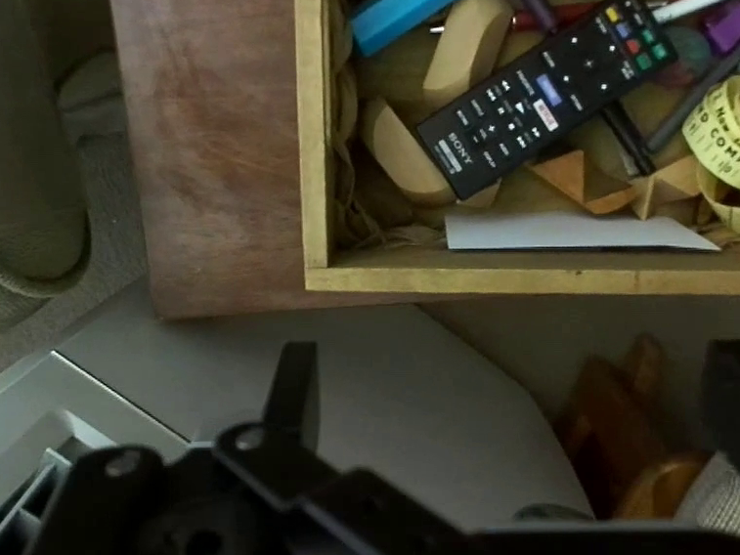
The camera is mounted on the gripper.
Would the black remote have to move leftward in the picture to reach its centre? Answer: Yes.
Suppose the black remote gets flicked horizontally so it crosses the whole picture before leaving. Does it go right or left? Answer: Left.
